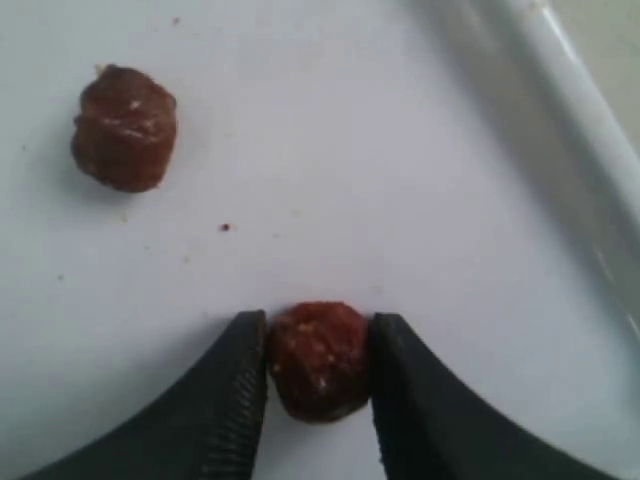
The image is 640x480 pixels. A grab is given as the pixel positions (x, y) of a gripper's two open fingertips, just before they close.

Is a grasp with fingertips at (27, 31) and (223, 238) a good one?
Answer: Yes

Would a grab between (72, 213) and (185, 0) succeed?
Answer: Yes

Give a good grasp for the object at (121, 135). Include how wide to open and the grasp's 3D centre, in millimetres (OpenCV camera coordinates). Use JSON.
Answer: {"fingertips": [[54, 86], [233, 170]], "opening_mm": 41, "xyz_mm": [-37, -19, 107]}

